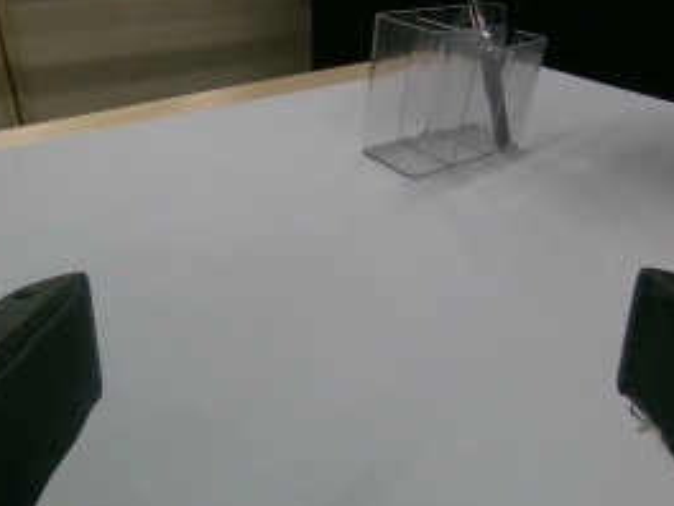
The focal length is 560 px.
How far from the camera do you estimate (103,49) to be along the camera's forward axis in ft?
4.729

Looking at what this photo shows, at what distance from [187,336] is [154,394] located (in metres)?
0.036

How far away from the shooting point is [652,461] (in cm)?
21.2

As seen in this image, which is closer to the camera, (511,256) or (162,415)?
(162,415)

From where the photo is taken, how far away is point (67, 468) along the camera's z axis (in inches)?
7.28

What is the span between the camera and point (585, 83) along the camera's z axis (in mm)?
631

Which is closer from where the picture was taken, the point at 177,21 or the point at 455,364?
the point at 455,364

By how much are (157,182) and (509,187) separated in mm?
244

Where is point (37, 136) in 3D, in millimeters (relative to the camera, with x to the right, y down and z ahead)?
(-261, -101, 465)

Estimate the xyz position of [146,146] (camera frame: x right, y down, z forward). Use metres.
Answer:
(-0.143, -0.079, 0.408)

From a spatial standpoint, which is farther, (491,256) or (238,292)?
(491,256)

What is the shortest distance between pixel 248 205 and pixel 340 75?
0.379m

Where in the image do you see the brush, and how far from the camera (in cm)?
(486, 57), 38.0 cm

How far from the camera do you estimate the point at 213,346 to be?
241 millimetres

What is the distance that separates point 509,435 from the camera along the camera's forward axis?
21.6cm

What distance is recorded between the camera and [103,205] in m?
0.333

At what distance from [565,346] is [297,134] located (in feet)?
0.890

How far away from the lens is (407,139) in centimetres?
39.2
